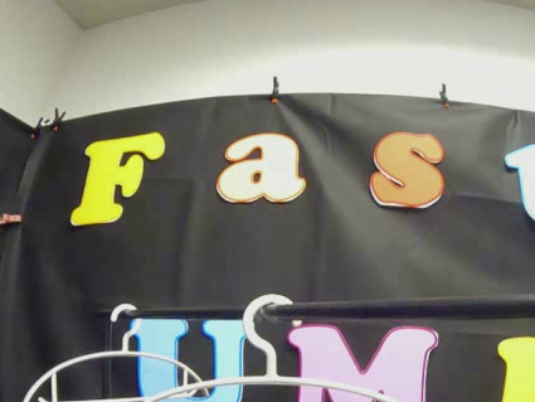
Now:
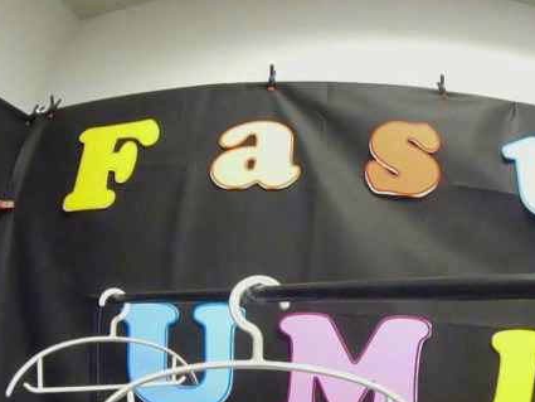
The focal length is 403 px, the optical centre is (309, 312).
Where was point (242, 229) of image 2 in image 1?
[249, 242]
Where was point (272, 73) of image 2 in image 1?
[275, 85]
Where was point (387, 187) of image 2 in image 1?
[392, 198]
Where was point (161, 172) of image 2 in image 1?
[168, 185]
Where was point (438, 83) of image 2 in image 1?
[440, 92]
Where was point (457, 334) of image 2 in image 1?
[463, 343]
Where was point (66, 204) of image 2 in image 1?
[73, 218]
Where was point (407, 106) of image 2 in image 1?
[410, 116]
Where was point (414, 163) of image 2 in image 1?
[418, 173]
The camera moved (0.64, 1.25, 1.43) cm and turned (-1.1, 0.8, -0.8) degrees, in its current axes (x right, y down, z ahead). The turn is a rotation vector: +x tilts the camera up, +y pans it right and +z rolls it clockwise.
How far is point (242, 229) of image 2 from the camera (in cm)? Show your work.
In image 1: (249, 242)
Lens distortion: too large to triangulate
Depth by eye: about 102.0 cm
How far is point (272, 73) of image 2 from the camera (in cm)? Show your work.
In image 1: (275, 85)
Lens distortion: too large to triangulate
Depth by eye: about 108.7 cm
